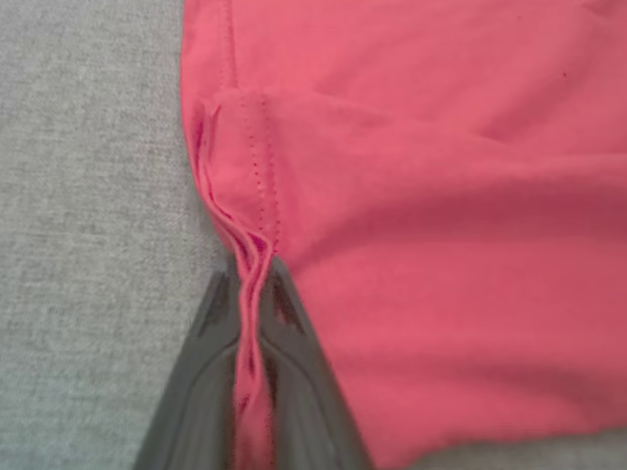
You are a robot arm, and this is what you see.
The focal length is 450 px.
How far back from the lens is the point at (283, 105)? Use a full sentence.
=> Looking through the camera, the point at (283, 105) is about 12.0 centimeters away.
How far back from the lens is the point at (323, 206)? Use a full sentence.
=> Looking through the camera, the point at (323, 206) is about 11.1 centimeters away.
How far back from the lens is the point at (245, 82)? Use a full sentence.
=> Looking through the camera, the point at (245, 82) is about 13.5 centimeters away.
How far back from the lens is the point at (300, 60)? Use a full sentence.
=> Looking through the camera, the point at (300, 60) is about 14.9 centimeters away.
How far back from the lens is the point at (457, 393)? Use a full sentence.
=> Looking through the camera, the point at (457, 393) is about 9.9 centimeters away.
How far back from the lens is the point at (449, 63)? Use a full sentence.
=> Looking through the camera, the point at (449, 63) is about 16.6 centimeters away.
